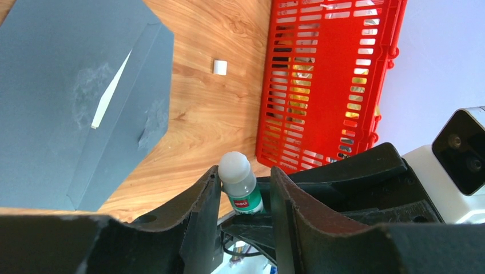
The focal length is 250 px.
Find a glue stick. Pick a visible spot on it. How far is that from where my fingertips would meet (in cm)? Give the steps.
Where the fingertips would meet: pixel (244, 168), depth ~ 14.9 cm
Glue stick: pixel (236, 175), depth ~ 12.6 cm
Forward = object depth - fingertip depth = 12.6 - 14.9 = -2.3 cm
Right of the fingertips ~ -0.4 cm
Down from the fingertips ~ 0.1 cm
Distance = sqrt(forward**2 + right**2 + down**2) = sqrt((-2.3)**2 + (-0.4)**2 + 0.1**2) = 2.3 cm
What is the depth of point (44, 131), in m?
0.202
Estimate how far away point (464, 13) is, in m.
0.623
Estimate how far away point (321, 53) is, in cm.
46.4
